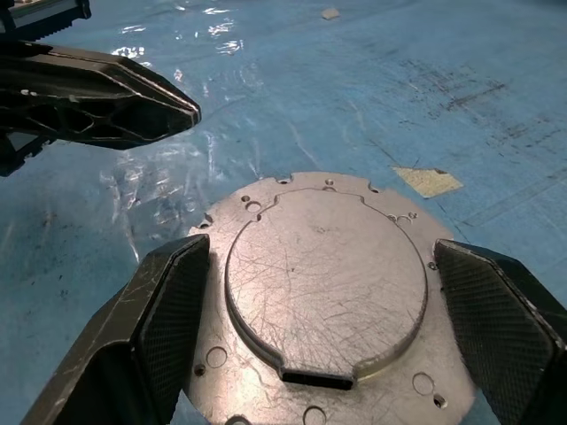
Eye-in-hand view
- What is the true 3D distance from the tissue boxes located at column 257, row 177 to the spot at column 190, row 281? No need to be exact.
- I don't see any tissue boxes in this image.
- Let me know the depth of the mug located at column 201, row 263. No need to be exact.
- I don't see any mug in this image.
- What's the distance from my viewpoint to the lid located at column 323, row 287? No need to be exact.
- I'd estimate 9 cm.
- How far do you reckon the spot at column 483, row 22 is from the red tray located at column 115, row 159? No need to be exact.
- I can't find the red tray in this picture.
